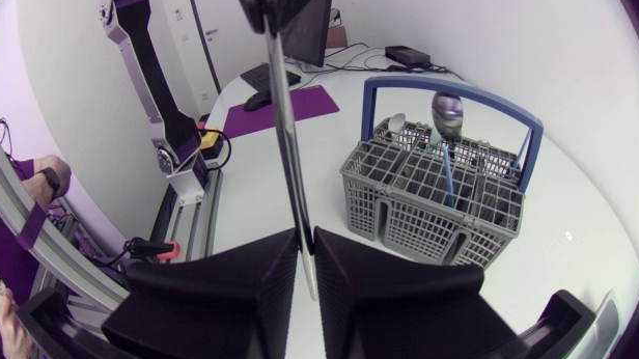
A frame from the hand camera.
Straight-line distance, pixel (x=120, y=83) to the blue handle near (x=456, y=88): 1841 millimetres.
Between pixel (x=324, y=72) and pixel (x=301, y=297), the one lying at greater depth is pixel (x=324, y=72).
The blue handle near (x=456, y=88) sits 190 millimetres from the camera.
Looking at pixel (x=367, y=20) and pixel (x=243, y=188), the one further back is pixel (x=367, y=20).
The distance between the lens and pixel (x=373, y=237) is 324 millimetres.
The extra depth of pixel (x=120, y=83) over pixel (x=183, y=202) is 707 millimetres.
